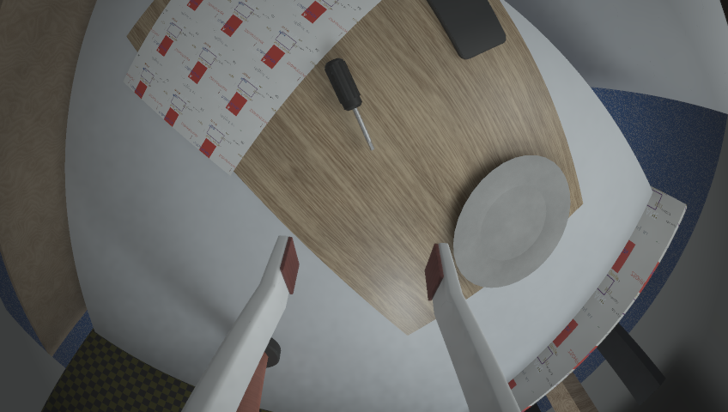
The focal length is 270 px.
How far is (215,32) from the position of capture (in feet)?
0.720

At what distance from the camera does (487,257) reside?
0.361 metres

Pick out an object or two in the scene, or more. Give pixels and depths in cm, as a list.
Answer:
- screwdriver (347, 91): 24.5 cm
- plate (512, 221): 34.3 cm

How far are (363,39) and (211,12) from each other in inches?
7.01

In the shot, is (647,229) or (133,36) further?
(647,229)

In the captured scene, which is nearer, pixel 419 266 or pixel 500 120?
pixel 500 120

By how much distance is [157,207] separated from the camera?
0.291 metres

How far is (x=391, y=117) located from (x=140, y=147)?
323 mm

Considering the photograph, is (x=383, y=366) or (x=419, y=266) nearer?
(x=419, y=266)

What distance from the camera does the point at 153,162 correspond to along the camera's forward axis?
26.8 centimetres

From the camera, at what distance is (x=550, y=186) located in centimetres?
32.0

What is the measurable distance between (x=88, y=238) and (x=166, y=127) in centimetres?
29.8

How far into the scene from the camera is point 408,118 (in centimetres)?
28.1

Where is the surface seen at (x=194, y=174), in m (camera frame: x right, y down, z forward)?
(-0.208, -0.038, 0.282)

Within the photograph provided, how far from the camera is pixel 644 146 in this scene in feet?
3.291

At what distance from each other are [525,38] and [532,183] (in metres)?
0.197

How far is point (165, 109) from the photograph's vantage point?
24.4 centimetres

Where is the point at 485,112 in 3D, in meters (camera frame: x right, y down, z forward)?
(0.145, -0.112, 0.284)
